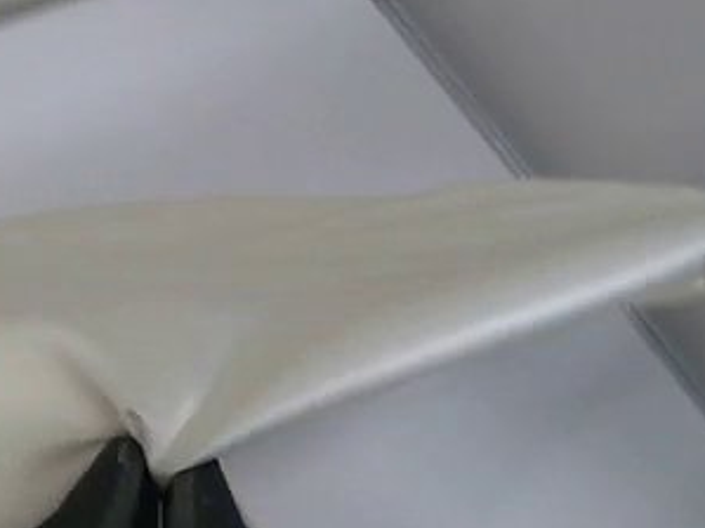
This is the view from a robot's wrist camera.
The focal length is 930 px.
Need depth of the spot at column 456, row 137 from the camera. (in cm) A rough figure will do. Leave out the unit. 79
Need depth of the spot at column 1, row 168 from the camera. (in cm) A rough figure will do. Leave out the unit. 56
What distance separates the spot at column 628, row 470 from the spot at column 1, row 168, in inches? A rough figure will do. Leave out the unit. 19
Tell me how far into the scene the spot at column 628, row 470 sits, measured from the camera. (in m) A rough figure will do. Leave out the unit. 0.71
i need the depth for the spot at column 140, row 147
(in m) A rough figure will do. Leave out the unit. 0.63
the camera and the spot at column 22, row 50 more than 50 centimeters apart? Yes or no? yes
